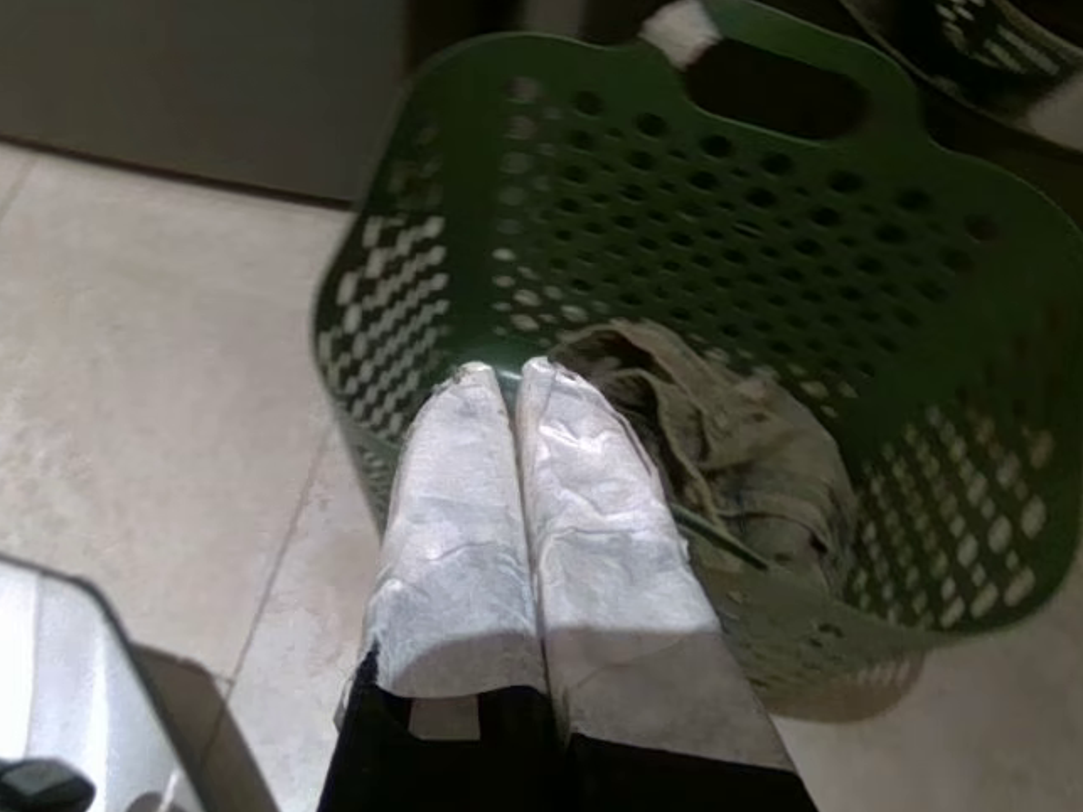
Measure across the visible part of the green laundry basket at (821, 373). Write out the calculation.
Real size ~ 39.6 cm
Edges: (378, 169), (1081, 493)
Size in pixels = sqrt((1081 - 378)**2 + (493 - 169)**2) = 774 px
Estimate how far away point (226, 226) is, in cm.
92.9
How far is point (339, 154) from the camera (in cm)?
86.7
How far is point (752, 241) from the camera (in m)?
0.687
